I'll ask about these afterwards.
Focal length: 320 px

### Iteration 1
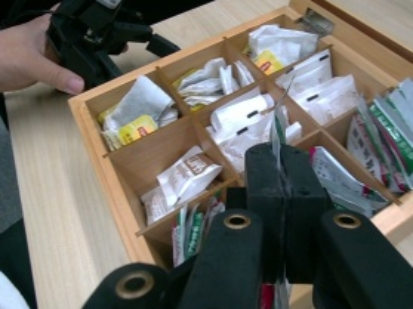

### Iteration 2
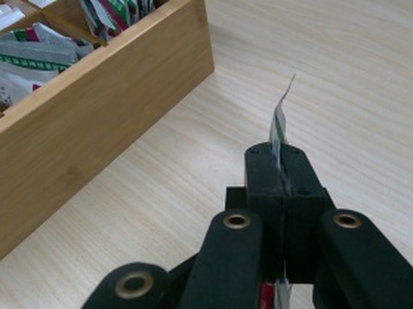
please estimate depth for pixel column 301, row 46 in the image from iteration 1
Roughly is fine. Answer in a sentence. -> Looking through the camera, pixel column 301, row 46 in the image from iteration 1 is about 287 mm away.
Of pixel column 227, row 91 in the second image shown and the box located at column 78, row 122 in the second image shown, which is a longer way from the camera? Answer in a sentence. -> Out of pixel column 227, row 91 in the second image shown and the box located at column 78, row 122 in the second image shown, the one further from the camera is pixel column 227, row 91 in the second image shown.
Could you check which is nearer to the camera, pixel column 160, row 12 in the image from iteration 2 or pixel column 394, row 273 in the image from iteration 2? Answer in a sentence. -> Between pixel column 394, row 273 in the image from iteration 2 and pixel column 160, row 12 in the image from iteration 2, the nearer to the camera turns out to be pixel column 394, row 273 in the image from iteration 2.
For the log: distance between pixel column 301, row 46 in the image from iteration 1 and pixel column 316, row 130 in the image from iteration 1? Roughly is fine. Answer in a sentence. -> Between pixel column 301, row 46 in the image from iteration 1 and pixel column 316, row 130 in the image from iteration 1, the distance is 109 mm.
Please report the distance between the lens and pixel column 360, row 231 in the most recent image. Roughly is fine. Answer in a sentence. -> Along the camera's viewing axis, pixel column 360, row 231 in the most recent image is 65 mm out.
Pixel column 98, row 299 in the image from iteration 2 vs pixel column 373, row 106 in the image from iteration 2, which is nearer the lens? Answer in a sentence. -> Depth-wise, of pixel column 98, row 299 in the image from iteration 2 and pixel column 373, row 106 in the image from iteration 2, the nearer is pixel column 98, row 299 in the image from iteration 2.
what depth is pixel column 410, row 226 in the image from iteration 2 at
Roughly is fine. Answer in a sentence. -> The camera is separated from pixel column 410, row 226 in the image from iteration 2 by 188 mm.
